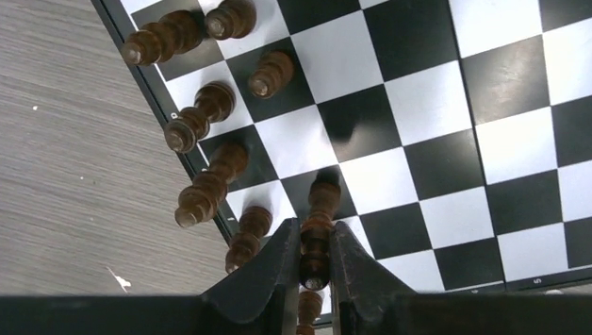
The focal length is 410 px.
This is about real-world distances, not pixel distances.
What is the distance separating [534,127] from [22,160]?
279mm

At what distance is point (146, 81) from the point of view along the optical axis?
0.20m

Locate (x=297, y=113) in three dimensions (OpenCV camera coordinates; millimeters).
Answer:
(1, -25, 189)

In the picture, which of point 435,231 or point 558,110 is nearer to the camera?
point 558,110

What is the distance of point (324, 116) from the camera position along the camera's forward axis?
0.614 feet

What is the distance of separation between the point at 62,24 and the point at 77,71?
0.02 m

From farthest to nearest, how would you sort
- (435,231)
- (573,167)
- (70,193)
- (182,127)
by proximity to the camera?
(70,193), (435,231), (573,167), (182,127)

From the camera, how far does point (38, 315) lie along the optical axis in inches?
1.33

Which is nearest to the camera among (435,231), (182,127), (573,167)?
(182,127)

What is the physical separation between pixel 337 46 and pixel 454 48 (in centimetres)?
4.8

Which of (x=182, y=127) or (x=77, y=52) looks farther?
(x=77, y=52)

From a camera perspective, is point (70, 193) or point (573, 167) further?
point (70, 193)

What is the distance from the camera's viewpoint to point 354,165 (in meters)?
0.20

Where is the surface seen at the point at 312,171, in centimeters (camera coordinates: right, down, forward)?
(0.9, 0.2, 20.2)

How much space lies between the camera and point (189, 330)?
3.6 centimetres

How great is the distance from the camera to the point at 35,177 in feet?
0.84

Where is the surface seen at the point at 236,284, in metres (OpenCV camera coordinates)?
(-0.012, 0.024, 0.085)

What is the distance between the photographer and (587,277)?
0.20m

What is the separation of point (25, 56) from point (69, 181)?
0.245 feet

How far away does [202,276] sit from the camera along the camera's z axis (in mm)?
273

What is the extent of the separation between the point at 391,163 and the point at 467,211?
47 mm

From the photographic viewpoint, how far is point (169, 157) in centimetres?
23.3

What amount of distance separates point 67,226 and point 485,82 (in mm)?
261
